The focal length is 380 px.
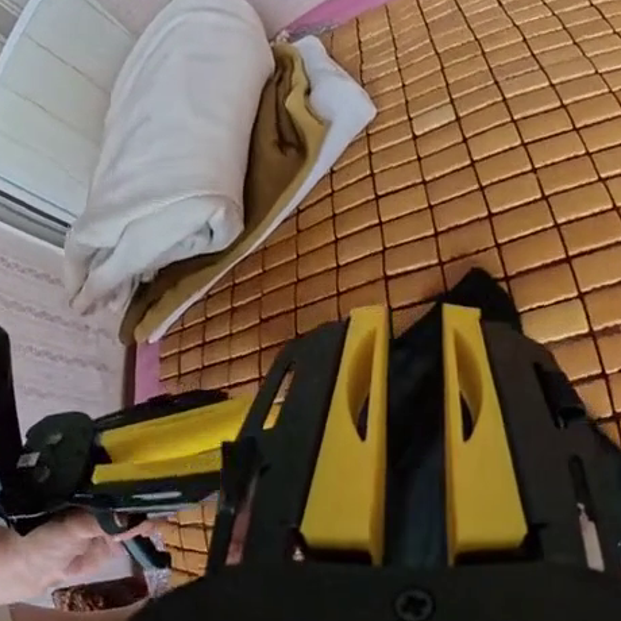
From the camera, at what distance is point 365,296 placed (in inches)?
11.18

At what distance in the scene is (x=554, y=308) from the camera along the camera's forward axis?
19.4 centimetres

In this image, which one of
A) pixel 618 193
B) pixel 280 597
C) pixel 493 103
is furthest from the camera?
pixel 493 103

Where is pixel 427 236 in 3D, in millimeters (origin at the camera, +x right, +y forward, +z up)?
(84, 267, 55)

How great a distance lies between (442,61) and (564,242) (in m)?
0.237

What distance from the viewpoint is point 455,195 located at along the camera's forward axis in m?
0.261

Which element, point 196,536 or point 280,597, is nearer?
point 280,597

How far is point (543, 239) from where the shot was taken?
0.686 feet

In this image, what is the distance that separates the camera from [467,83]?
11.21 inches

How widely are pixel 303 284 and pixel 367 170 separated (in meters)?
0.115

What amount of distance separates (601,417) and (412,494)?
0.124 m

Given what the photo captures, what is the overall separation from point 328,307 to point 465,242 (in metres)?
0.118

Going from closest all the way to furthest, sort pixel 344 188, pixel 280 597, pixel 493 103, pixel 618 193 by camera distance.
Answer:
pixel 280 597
pixel 618 193
pixel 493 103
pixel 344 188

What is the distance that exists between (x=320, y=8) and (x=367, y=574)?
26.96 inches

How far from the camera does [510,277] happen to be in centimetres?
21.9

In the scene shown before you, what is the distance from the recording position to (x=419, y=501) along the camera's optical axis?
0.689ft

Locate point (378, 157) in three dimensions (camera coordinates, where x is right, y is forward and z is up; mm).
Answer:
(56, 319, 137)

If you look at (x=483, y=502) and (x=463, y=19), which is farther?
(x=463, y=19)

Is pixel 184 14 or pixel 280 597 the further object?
pixel 184 14

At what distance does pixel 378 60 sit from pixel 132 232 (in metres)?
0.317

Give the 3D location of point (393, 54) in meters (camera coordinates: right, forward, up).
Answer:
(0.075, 0.358, 0.283)

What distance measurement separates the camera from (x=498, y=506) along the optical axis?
0.056 m

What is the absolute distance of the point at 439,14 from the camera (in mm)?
339
